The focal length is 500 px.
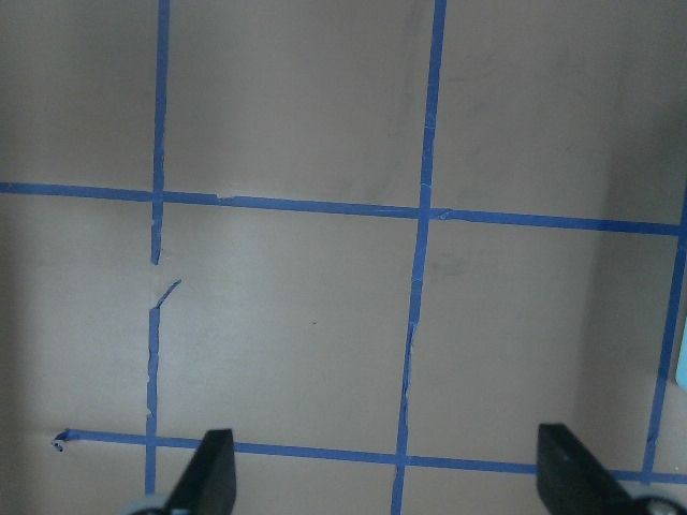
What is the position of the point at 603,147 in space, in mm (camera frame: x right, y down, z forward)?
(227, -95, 443)

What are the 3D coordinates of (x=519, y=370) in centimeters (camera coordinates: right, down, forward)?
(16.0, 11.1, 47.1)

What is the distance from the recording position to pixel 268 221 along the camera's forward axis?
459 mm

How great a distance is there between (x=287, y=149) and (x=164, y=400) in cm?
27.0

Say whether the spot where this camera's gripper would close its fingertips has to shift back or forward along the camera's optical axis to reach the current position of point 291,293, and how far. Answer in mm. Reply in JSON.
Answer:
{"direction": "forward", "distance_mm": 307}

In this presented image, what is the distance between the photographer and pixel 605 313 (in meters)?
0.46

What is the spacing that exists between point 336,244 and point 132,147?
0.21m

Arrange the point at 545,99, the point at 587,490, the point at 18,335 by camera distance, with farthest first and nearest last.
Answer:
the point at 18,335
the point at 545,99
the point at 587,490

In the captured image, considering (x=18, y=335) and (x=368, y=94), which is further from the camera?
(x=18, y=335)

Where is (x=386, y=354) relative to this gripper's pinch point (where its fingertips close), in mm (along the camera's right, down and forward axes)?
(24, 36, 312)

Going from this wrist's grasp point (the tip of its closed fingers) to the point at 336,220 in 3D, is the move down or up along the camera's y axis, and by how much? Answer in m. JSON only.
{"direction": "up", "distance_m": 0.091}

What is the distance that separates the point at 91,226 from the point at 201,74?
0.17m

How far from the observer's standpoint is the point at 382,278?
46.3 centimetres

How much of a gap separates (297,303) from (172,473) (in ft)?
0.71

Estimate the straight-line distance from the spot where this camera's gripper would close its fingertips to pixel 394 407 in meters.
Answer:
0.33

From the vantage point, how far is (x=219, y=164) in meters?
0.45

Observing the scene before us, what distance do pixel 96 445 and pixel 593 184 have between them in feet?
1.76

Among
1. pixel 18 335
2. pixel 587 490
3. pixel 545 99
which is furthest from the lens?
pixel 18 335

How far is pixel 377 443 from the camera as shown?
19.02 inches

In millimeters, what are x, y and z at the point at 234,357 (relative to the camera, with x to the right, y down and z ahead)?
(-111, 100, 476)

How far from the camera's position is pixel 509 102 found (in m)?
0.44

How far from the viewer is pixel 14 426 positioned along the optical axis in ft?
1.61

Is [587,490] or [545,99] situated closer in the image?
[587,490]

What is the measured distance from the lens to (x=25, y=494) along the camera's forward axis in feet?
1.64

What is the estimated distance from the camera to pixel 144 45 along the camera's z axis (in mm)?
441

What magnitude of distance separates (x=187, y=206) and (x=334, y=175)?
0.14m
